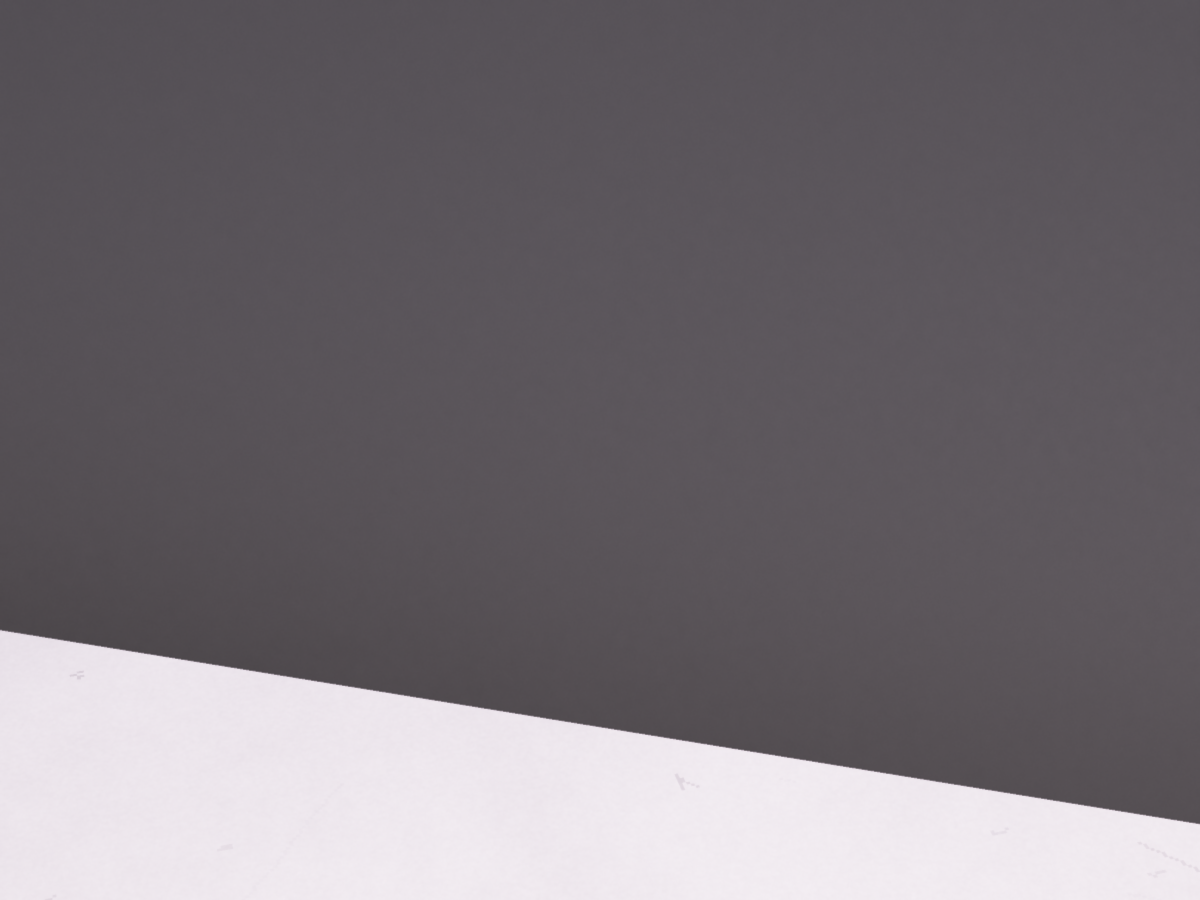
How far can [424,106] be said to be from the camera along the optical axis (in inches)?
9.03

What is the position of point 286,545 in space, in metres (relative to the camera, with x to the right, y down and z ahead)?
(-0.040, 0.012, 0.266)

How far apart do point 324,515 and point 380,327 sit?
0.096ft

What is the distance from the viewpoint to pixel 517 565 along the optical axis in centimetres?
25.8

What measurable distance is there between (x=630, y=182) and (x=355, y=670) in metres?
0.082

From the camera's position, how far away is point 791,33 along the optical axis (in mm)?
214

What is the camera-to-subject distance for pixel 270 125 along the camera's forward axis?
236mm

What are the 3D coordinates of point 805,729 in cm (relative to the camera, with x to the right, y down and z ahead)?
(2.5, 3.5, 25.9)

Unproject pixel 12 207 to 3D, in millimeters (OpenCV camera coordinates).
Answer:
(-71, -29, 251)

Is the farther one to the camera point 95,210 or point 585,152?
point 95,210

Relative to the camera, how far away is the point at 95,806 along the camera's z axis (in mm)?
256

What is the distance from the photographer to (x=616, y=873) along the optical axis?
24.4cm

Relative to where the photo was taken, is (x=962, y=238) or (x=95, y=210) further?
(x=95, y=210)

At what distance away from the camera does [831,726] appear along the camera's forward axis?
0.845ft

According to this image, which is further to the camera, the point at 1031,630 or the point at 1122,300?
the point at 1031,630

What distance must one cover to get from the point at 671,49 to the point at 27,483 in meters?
0.109

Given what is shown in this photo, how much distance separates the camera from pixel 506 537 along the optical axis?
256 mm

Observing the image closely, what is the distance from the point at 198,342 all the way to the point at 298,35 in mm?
44

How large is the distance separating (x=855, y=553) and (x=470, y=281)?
5.5 cm

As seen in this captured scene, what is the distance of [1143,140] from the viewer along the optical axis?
210mm

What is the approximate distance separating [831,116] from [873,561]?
5.5cm
